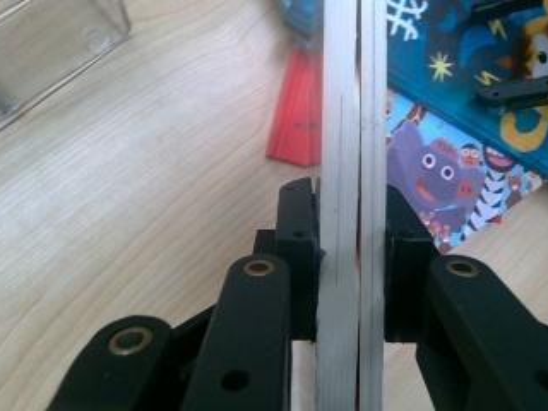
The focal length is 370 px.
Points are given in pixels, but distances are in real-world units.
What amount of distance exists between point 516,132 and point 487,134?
23 millimetres

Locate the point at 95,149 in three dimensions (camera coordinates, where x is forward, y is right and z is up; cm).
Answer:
(22.1, -10.2, 3.2)

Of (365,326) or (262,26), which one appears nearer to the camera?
(365,326)

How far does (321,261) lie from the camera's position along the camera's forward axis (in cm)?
8.5

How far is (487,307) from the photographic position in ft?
0.202

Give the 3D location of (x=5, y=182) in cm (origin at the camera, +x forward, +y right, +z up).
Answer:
(21.3, -14.6, 1.3)

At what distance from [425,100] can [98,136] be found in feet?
0.650

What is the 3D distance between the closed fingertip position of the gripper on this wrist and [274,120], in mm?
132

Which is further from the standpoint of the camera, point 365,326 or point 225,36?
point 225,36

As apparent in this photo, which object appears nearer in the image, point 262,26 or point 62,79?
point 62,79

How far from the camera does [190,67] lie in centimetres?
23.1

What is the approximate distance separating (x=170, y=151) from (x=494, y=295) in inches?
7.82

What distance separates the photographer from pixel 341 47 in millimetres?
86

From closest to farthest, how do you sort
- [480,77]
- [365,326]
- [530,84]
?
[365,326], [530,84], [480,77]

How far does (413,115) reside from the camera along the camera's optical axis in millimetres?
234

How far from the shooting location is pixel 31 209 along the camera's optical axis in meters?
0.214

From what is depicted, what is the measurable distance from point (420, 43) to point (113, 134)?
195mm

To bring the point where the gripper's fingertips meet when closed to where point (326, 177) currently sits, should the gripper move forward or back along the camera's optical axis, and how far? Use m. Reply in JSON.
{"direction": "back", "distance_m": 0.025}

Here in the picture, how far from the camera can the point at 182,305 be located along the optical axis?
0.744 ft

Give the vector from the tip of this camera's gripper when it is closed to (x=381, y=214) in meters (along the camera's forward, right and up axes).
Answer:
(-0.025, 0.007, 0.000)

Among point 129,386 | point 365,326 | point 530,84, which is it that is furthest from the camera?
point 530,84

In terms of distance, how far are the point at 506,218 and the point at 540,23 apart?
5.47 inches

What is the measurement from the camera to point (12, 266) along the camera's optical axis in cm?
21.2

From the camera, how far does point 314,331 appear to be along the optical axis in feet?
0.282

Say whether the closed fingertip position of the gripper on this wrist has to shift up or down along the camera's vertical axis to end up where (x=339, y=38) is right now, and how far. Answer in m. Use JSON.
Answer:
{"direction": "up", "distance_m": 0.041}

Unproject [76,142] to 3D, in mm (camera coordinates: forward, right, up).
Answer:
(219, -112, 36)

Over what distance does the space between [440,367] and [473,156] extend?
20.9cm
